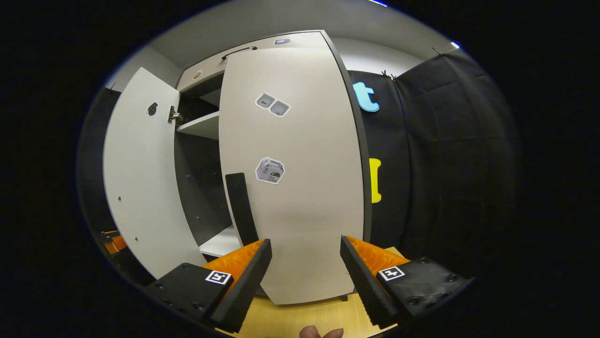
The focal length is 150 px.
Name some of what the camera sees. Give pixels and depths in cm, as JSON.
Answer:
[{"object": "inner shelf", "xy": [199, 124], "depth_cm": 35.7}]

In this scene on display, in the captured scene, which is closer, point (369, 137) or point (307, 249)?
point (307, 249)

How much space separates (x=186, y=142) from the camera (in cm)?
39.0

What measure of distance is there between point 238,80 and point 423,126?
1.047 meters

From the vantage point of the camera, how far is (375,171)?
34.57 inches

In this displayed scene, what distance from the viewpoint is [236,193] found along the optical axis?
23.2 cm

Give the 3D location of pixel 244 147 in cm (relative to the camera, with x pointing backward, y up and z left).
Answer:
(-25.9, 5.3, 10.3)

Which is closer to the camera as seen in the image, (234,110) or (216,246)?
(234,110)

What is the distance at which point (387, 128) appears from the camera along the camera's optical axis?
0.858m

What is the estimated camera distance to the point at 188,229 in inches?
13.03

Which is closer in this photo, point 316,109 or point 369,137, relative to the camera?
point 316,109

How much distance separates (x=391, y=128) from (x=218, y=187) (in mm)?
1092

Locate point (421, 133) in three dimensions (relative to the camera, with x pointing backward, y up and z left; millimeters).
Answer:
(-727, 297, -795)

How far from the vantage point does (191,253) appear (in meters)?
0.302

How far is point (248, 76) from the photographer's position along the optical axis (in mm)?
254

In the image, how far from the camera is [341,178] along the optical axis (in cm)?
26.1

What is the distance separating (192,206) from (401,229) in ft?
4.262

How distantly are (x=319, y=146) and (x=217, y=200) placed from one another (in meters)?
0.510
